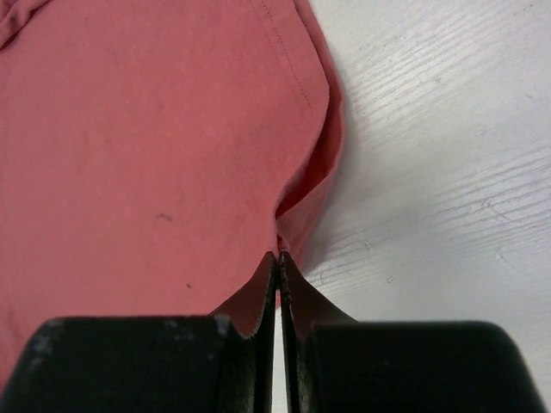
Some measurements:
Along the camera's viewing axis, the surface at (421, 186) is 7 in out.
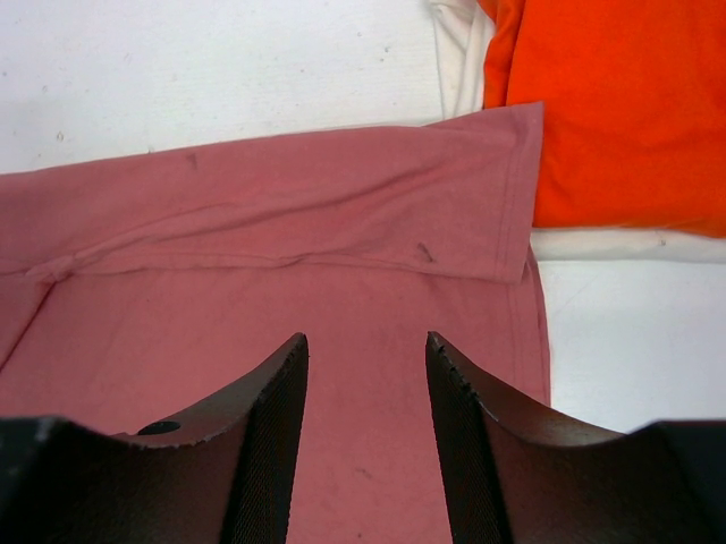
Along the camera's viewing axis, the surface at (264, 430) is 3 in out.
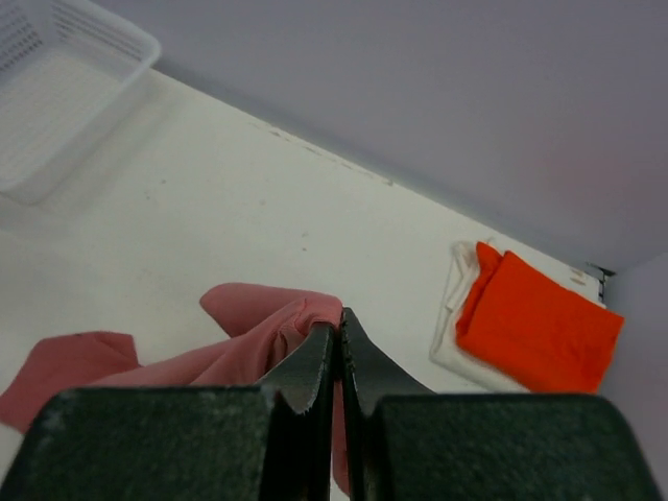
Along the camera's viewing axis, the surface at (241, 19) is 25 in out.
